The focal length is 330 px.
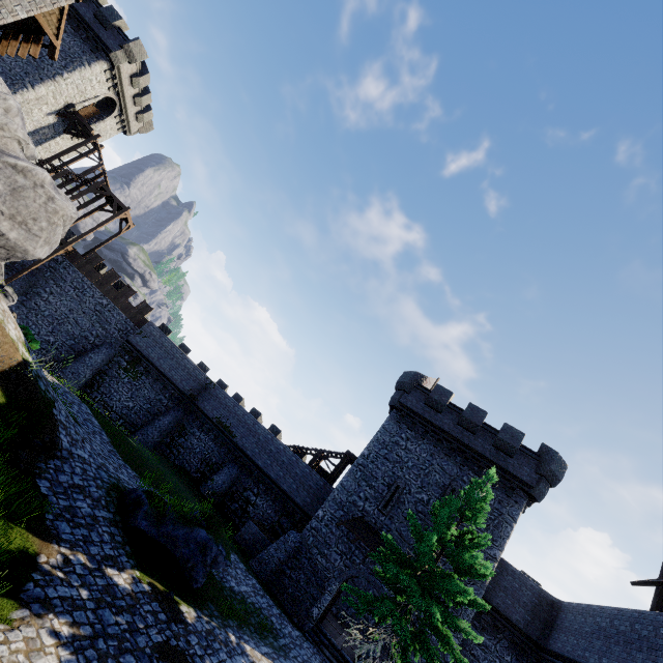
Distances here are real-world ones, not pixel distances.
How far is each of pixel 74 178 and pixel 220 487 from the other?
30962mm

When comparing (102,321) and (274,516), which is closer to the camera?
(274,516)

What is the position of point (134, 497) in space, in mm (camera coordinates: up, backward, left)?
(-6266, -12492, 7437)

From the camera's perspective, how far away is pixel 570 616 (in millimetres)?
17109

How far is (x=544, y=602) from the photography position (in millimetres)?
19250

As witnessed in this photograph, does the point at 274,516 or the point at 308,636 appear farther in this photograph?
the point at 274,516

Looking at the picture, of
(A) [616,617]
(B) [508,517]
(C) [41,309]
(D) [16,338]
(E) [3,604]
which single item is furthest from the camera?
(C) [41,309]

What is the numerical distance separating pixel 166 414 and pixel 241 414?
7.11 metres

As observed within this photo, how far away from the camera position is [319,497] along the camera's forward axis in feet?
82.3

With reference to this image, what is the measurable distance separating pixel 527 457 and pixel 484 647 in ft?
36.0

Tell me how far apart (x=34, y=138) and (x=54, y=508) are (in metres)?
36.5

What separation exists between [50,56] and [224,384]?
31.3m

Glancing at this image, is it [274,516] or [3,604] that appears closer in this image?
[3,604]

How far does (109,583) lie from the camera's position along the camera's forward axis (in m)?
8.55

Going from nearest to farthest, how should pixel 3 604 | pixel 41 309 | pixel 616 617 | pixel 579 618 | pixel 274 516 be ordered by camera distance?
pixel 3 604 → pixel 616 617 → pixel 579 618 → pixel 274 516 → pixel 41 309

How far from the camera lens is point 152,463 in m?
21.0

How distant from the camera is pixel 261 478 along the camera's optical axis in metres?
26.8

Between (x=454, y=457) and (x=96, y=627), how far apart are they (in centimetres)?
2048

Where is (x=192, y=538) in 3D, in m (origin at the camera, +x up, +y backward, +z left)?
(-7.40, -11.87, 4.99)

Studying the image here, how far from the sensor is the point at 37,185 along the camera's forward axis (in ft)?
21.9

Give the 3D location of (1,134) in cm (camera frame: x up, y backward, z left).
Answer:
(373, -627, 624)

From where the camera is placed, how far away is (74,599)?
23.8 ft

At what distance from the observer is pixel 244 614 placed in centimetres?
1406
